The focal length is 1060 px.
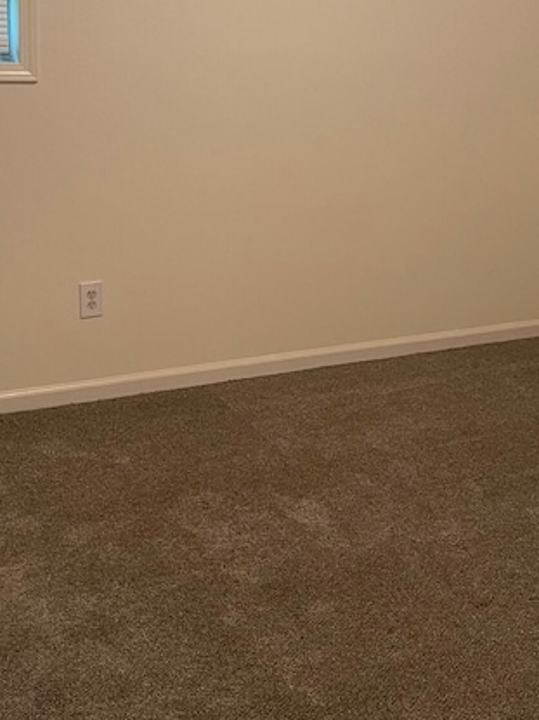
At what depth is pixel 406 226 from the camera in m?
4.31

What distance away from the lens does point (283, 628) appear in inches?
98.7

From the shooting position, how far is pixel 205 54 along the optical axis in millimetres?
3724

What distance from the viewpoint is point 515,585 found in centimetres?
270

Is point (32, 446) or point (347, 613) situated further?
point (32, 446)

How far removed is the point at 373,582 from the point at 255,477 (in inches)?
26.6

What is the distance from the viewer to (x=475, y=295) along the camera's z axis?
4.57m

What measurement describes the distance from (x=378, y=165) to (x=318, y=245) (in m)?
0.41

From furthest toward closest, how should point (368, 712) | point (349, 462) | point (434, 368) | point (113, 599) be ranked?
point (434, 368), point (349, 462), point (113, 599), point (368, 712)

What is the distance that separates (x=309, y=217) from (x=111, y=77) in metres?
0.95

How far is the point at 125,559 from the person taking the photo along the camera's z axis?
9.22ft

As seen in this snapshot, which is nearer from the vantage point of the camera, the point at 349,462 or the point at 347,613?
the point at 347,613

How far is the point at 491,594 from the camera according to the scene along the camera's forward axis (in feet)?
8.71

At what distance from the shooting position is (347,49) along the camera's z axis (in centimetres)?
397

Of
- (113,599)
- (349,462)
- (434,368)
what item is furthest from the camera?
(434,368)

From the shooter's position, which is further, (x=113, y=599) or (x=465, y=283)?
(x=465, y=283)

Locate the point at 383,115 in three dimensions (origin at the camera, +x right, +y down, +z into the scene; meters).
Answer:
(0.45, -0.97, 4.12)

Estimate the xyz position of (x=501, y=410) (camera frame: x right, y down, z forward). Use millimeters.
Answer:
(840, 179, 3847)

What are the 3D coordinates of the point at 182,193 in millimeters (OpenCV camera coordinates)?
(-314, -604, 3835)

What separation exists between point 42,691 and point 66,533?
0.68m

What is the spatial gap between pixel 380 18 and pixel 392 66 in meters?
0.20

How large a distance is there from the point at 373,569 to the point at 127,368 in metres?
1.50

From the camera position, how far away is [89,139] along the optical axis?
143 inches
